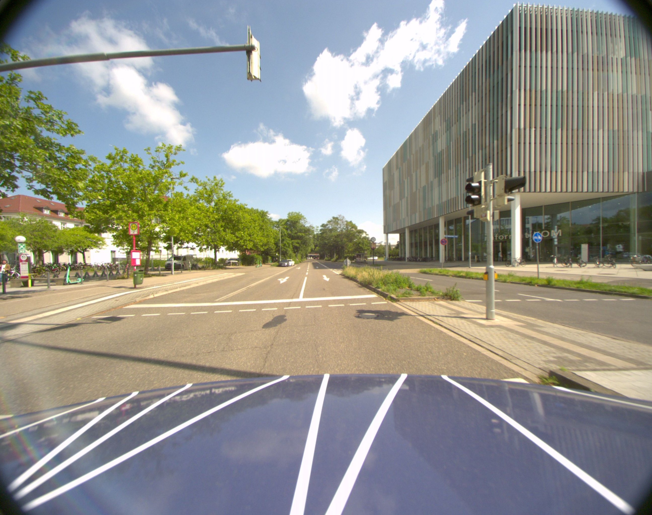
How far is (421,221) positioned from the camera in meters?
45.7

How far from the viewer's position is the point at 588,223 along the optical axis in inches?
1130

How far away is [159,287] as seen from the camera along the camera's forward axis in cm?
1250

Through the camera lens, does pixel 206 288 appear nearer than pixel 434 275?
Yes

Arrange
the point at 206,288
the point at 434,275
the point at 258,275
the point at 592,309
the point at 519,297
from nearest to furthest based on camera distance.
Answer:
the point at 592,309
the point at 519,297
the point at 206,288
the point at 434,275
the point at 258,275

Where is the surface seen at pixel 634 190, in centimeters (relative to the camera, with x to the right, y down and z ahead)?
(3421, -770, 2547)

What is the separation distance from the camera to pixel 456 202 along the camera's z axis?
34.9 meters

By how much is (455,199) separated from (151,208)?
123 feet

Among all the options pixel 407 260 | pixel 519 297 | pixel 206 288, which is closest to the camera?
pixel 519 297

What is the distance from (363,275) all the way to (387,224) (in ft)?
185

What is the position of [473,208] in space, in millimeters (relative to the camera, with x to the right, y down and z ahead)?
(3322, -1171, 5214)

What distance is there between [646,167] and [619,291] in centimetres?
3058

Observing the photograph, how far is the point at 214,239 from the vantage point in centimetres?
2732

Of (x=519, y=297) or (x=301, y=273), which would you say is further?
(x=301, y=273)

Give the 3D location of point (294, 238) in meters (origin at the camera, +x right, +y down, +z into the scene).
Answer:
(-10.09, -6.74, 70.80)

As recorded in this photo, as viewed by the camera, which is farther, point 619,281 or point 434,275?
point 434,275

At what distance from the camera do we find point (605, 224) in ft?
91.0

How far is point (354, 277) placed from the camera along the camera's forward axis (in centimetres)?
1471

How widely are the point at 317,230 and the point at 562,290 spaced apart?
198ft

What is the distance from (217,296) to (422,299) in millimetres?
9076

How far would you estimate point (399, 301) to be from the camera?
754cm

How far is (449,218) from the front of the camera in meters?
41.5

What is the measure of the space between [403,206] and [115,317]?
55.4 metres
